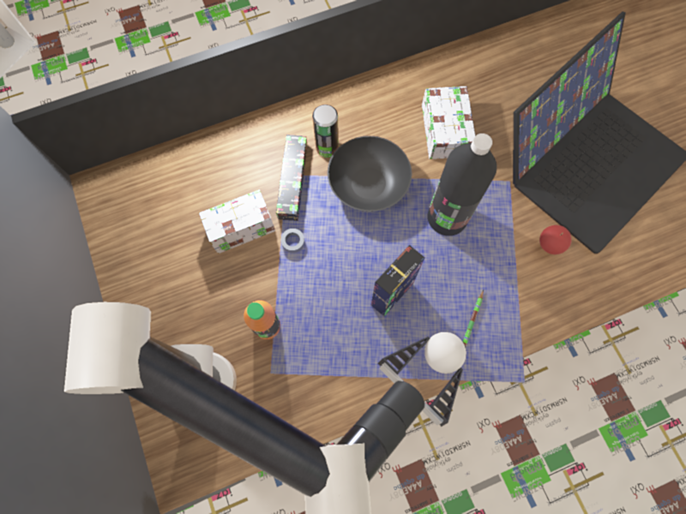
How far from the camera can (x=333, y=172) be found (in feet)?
3.70

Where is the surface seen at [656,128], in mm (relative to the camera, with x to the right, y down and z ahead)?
(713, -291, 1182)

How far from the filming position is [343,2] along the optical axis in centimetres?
235.3

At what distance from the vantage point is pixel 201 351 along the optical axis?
0.88 meters

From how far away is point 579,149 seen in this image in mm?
1167

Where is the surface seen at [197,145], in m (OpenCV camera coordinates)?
(-0.334, -0.257, 1.193)

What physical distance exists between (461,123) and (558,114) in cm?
19.9

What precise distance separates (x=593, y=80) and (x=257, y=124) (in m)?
0.75

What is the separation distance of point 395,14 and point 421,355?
721mm

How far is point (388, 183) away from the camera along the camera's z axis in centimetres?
115.1

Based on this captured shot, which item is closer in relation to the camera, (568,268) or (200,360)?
(200,360)

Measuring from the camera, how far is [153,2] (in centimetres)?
236.4

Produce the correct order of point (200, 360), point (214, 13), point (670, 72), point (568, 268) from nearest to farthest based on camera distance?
point (200, 360) → point (568, 268) → point (670, 72) → point (214, 13)

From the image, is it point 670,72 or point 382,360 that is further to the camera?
point 670,72

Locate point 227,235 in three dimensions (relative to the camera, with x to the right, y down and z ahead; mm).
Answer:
(-232, -44, 1044)

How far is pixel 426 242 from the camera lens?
1112mm

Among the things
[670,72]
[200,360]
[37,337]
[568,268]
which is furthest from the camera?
[670,72]

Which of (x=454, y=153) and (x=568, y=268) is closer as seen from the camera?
(x=454, y=153)

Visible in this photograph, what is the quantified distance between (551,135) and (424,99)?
0.29 m

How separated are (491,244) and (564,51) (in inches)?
21.52

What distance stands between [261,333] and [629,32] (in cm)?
115.1

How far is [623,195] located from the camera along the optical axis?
44.47 inches

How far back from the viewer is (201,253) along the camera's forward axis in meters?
1.11
